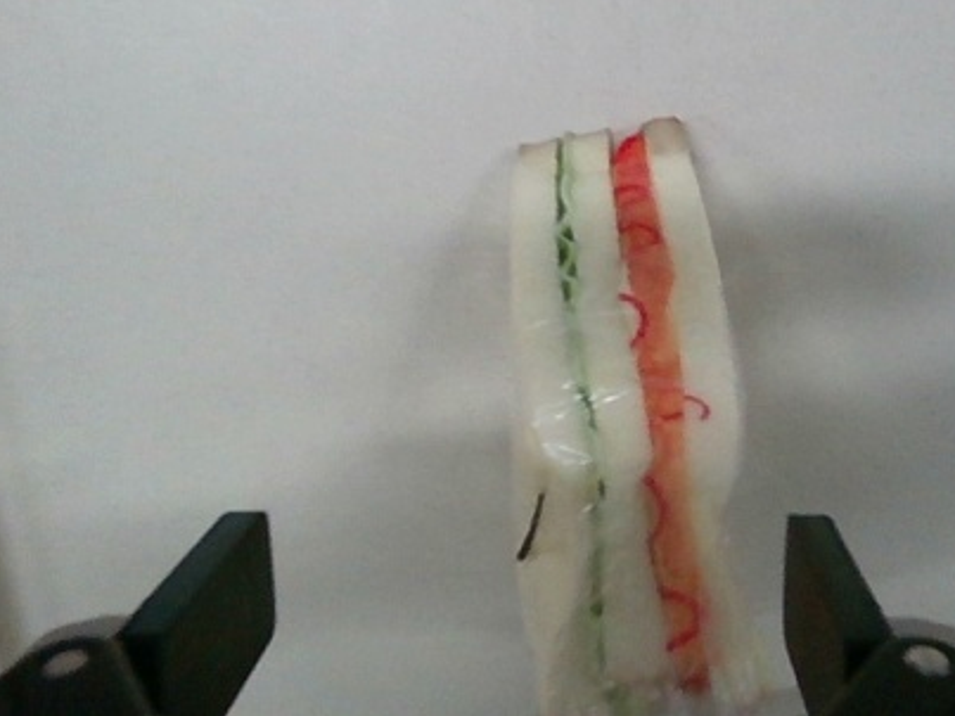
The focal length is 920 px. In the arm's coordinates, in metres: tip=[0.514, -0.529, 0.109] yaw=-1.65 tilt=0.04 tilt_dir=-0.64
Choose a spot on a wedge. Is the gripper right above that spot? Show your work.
Wedge: pixel (619, 461)
Going straight down, the gripper lands at: (545, 434)
Gap right in the picture ≈ 0.017 m
Gap up in the picture ≈ -0.006 m
Picture right, in the arm's axes = (cos(yaw), sin(yaw)) = (cos(-1.65), sin(-1.65)) = (-0.079, -0.997)
Picture up, in the arm's axes = (-sin(yaw), cos(yaw)) = (0.997, -0.079)
Move = gap right · picture right + gap up · picture up = 0.017 · (-0.079, -0.997) + (-0.006) · (0.997, -0.079) = (-0.007, -0.016) m
Goal = tip + move = (0.514, -0.529) + (-0.007, -0.016) = (0.507, -0.545) m
Distance to move = √((-0.007)² + (-0.016)²) = 0.017 m
Lined up (within 0.02 m)? 0.017 < 0.02, so yes
